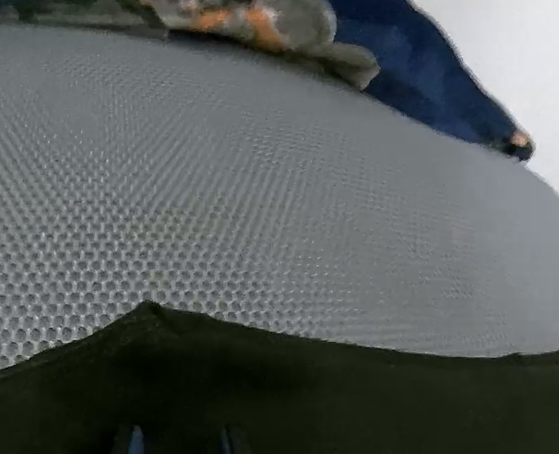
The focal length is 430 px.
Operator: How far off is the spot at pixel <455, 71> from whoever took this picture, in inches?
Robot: 18.4 in, roughly.
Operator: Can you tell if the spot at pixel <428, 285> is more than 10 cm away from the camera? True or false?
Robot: true
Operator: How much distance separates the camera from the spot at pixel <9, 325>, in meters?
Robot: It's roughly 0.133 m from the lens.
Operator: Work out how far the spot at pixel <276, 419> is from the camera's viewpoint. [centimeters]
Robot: It's about 15.4 cm away.
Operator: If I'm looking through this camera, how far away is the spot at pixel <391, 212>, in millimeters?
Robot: Approximately 298 mm.
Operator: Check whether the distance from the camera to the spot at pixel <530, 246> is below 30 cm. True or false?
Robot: false
